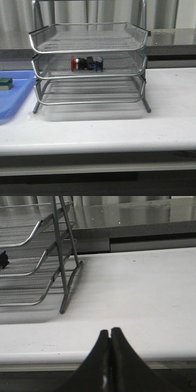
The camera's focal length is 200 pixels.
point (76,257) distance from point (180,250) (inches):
14.2
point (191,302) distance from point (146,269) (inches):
7.3
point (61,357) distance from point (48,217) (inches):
10.4
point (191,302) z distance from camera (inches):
16.7
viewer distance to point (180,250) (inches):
26.7
